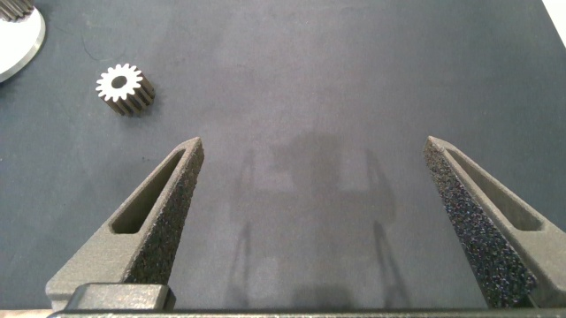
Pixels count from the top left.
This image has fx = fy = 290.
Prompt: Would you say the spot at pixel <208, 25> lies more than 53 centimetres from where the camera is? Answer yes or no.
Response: No

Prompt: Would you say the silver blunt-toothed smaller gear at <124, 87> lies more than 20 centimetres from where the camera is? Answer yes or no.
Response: Yes

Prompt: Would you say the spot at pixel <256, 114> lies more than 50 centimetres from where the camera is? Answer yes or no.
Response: No

